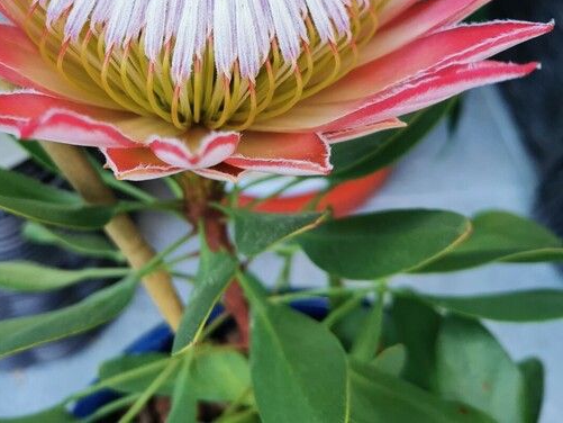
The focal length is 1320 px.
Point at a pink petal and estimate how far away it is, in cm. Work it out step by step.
Position in the image: (430, 57)
Endpoints: (309, 100), (552, 24)
Size in the image = √((552 - 309)² + (100 - 24)²) = 255 px
Actual size ≈ 5.6 cm
Distance from the camera = focal length × actual size / size in the image = 1320 × 5.6 / 255 = 29.0 cm
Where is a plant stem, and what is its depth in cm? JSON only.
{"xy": [101, 196], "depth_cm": 33.7}
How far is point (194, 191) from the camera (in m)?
0.338
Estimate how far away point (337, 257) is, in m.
0.332
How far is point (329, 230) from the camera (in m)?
0.345
